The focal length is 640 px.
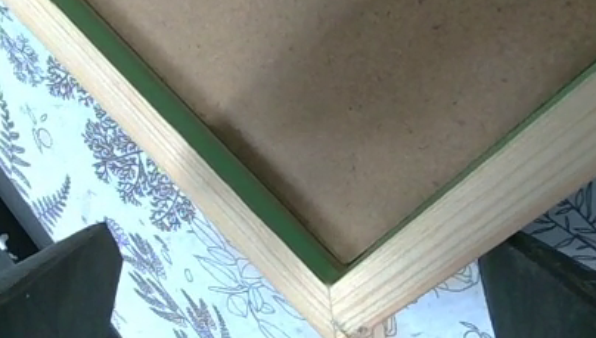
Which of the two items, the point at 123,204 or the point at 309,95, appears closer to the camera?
the point at 309,95

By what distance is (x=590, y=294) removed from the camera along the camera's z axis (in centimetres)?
9.6

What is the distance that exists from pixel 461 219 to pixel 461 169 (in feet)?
0.039

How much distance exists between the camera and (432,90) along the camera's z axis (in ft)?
0.450

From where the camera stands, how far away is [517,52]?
12.7cm

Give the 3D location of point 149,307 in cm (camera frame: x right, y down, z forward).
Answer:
(-5.6, 5.2, 24.2)

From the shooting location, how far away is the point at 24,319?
101 millimetres

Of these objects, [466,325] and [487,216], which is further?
[466,325]

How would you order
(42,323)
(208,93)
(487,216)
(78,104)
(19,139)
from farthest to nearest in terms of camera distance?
(19,139) > (78,104) > (208,93) > (487,216) > (42,323)

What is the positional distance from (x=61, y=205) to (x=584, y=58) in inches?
7.57

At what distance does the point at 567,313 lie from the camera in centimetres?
10.0

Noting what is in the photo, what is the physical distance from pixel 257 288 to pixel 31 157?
10.3 centimetres

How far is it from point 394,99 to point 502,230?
3.6 centimetres

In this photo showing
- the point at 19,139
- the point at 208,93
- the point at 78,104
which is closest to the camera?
the point at 208,93

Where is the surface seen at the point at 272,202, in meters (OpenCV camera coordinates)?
(-0.007, 0.009, 0.175)

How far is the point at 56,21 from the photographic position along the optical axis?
0.556ft

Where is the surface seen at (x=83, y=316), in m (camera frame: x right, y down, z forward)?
(-0.043, 0.029, 0.127)

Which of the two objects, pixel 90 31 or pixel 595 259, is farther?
pixel 90 31

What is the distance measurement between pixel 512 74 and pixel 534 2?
0.015 m

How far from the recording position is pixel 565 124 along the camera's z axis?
0.118m

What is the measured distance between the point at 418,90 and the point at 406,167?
19 mm

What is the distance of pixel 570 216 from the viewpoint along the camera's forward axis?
0.458ft

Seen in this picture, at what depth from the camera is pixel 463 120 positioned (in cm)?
13.8
